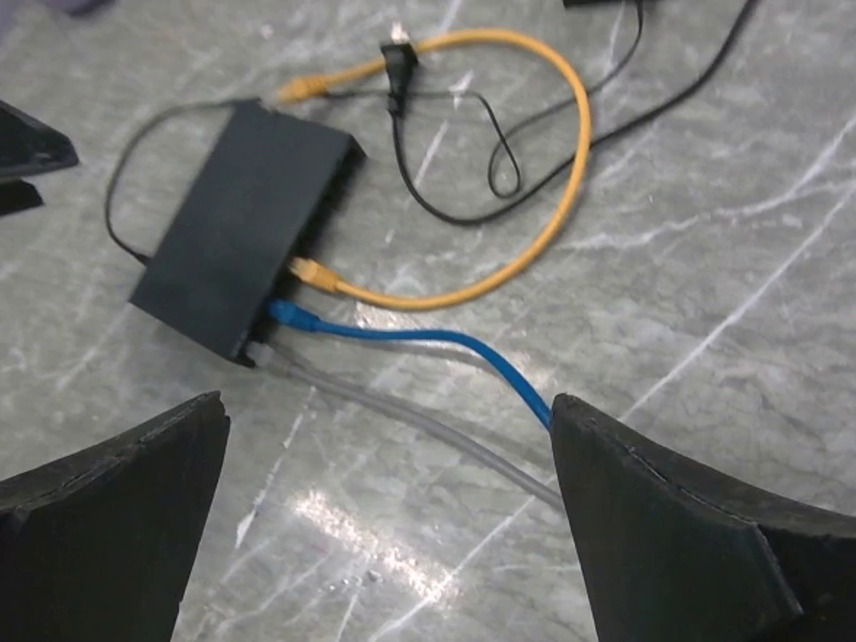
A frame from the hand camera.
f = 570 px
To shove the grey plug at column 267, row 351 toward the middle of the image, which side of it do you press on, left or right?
Left
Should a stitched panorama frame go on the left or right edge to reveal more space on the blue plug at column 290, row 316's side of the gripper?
Left
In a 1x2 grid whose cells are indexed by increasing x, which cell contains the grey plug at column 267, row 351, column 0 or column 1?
Column 0
